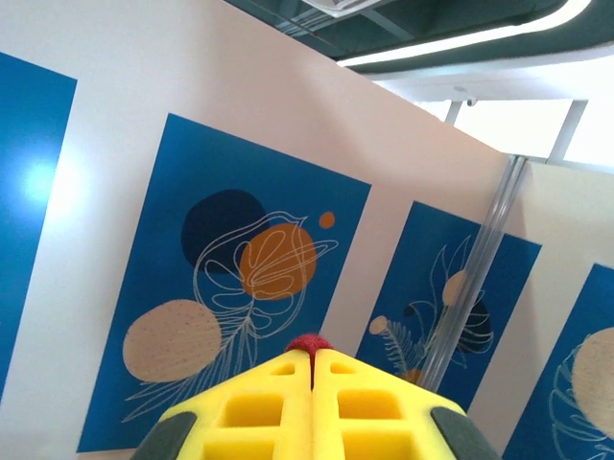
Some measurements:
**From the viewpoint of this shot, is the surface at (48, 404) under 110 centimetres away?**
Yes.

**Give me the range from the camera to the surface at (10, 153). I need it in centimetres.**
About 50.2 centimetres.

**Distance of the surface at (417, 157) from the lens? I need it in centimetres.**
About 82.1 centimetres.

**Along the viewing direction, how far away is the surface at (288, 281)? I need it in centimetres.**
About 75.8 centimetres.

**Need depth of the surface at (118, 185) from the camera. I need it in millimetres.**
About 572 millimetres.

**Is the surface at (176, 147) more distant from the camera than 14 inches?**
Yes.

